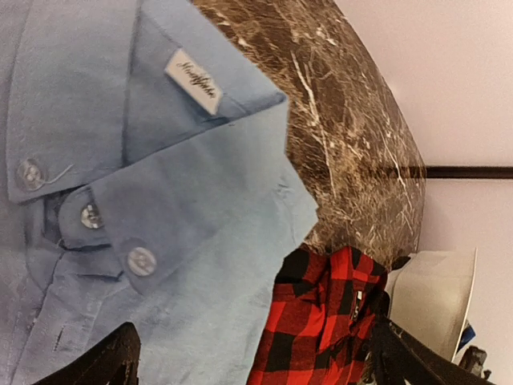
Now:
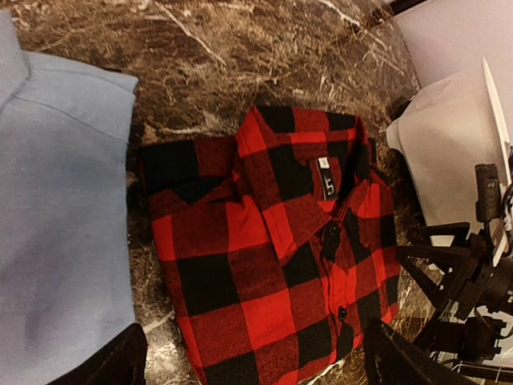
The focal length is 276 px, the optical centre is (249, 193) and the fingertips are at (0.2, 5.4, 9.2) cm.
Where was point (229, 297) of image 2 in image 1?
[286, 364]
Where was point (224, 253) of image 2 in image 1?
[294, 335]
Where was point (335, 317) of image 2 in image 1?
out of view
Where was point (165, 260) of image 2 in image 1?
[268, 330]
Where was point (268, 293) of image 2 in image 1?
[304, 369]
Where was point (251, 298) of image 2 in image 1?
[295, 369]
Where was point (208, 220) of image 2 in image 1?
[298, 312]
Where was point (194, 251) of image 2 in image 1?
[282, 328]
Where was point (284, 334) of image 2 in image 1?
out of view
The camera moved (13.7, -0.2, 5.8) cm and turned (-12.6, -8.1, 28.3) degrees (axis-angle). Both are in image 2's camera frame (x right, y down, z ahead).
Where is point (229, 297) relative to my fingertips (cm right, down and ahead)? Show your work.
In image 1: (286, 364)
Lens distortion: too large to triangulate
Estimated depth ≈ 17.4 cm
Right of the camera ≈ -1.3 cm
Down from the camera ≈ 6.9 cm
From the fingertips = (right, down, depth) − fingertips = (-1.3, 6.9, 17.4) − (0.2, 5.4, 9.2) = (-1.5, 1.5, 8.2) cm
If I closed now, would that point be between the fingertips? no
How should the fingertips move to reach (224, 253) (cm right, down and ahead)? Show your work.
In image 1: (294, 335)
Lens distortion: too large to triangulate
Estimated depth ≈ 17.9 cm
Right of the camera = (x − centre x) × depth ÷ focal length = (224 − 249) × 17.9 ÷ 276 = -1.6 cm
Down from the camera = (y − centre y) × depth ÷ focal length = (253 − 193) × 17.9 ÷ 276 = 3.9 cm
From the fingertips = (right, down, depth) − fingertips = (-1.6, 3.9, 17.9) − (0.2, 5.4, 9.2) = (-1.8, -1.5, 8.7) cm
If I closed now, would that point be between the fingertips? no
